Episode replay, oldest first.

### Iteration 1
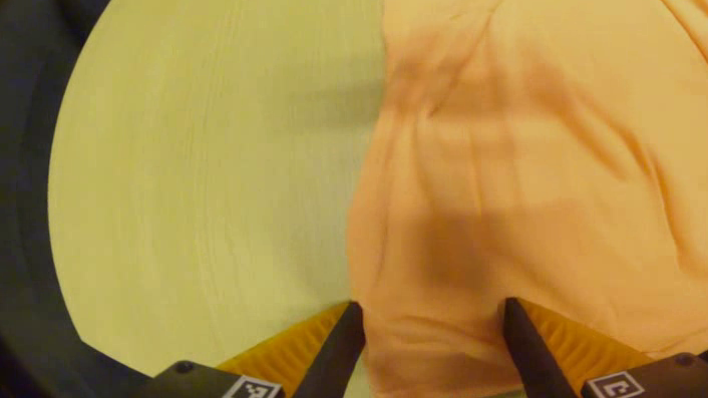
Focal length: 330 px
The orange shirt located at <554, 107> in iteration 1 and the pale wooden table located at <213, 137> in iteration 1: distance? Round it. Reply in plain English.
About 19 cm apart.

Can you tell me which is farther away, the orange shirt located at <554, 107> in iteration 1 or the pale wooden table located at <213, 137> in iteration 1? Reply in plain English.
The pale wooden table is farther.


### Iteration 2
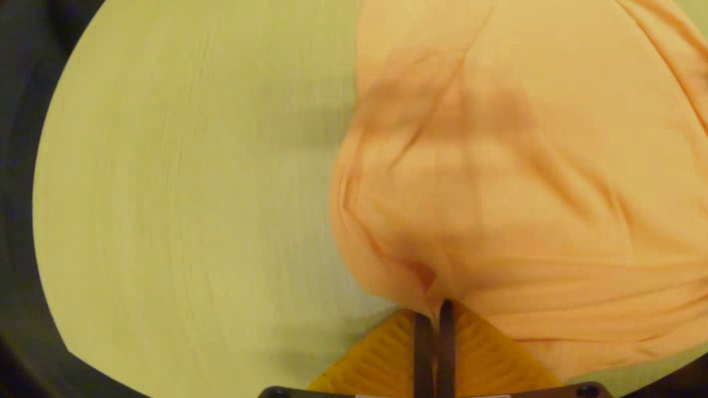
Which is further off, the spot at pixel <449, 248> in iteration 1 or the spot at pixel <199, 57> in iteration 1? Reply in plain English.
Farther: the spot at pixel <199, 57> in iteration 1

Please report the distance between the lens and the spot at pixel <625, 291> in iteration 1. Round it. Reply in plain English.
It's roughly 11 cm from the lens.

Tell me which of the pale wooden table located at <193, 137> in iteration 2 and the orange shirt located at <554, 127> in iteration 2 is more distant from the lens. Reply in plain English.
The pale wooden table is deeper.

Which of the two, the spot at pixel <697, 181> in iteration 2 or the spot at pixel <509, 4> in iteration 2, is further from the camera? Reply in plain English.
I think the spot at pixel <509, 4> in iteration 2.

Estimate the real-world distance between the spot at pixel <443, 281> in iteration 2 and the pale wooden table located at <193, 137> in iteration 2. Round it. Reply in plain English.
It's about 17 cm.

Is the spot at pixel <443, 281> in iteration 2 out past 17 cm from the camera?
No.

